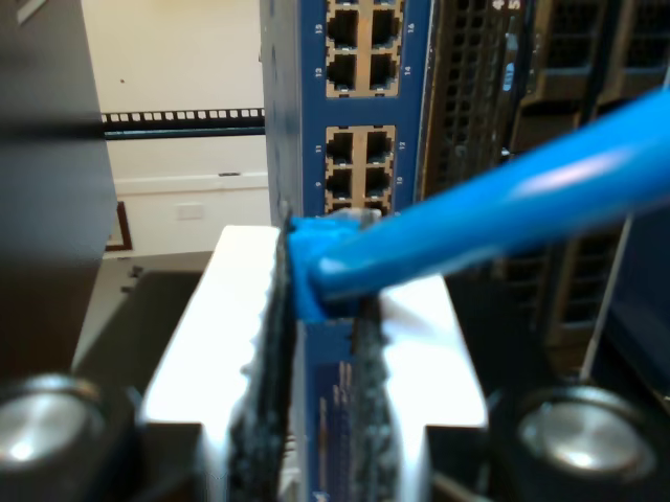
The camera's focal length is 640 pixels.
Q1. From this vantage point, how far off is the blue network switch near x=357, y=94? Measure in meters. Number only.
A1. 0.229

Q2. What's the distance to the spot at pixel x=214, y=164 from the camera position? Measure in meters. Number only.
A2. 2.523

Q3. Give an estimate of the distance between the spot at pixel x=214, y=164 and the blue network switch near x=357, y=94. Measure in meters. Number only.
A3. 2.367

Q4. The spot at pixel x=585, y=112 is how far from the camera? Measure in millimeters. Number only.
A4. 232

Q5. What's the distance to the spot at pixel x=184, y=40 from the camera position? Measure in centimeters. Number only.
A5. 201.5

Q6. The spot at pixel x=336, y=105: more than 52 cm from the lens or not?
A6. no

